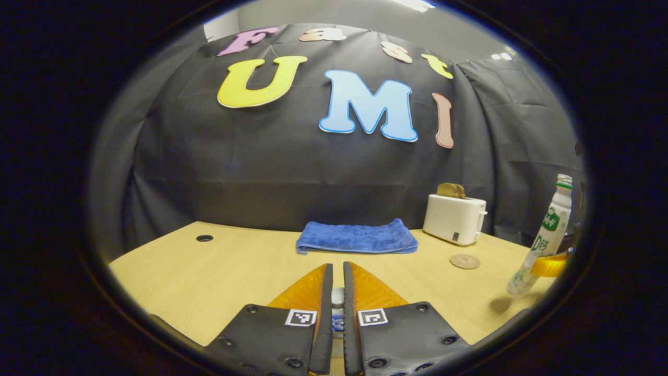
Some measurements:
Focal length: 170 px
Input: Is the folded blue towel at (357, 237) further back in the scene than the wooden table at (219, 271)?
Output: Yes.
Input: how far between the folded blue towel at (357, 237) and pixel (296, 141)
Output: Approx. 15.8 inches.
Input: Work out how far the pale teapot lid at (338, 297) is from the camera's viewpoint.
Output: Approx. 3.3 inches.
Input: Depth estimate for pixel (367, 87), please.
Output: Approx. 21.0 inches.
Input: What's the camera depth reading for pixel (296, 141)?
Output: Approx. 20.4 inches.
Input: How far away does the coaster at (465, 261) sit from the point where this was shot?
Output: Approx. 12.3 inches.
